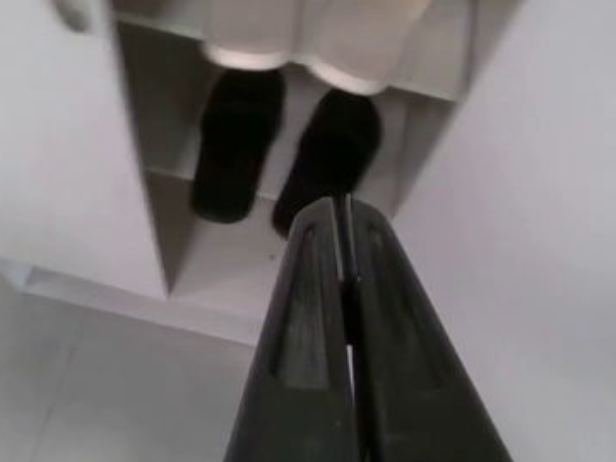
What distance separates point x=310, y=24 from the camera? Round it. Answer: 49 centimetres
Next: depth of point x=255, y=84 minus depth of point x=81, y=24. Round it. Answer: 25 centimetres
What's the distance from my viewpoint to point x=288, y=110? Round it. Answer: 71 centimetres
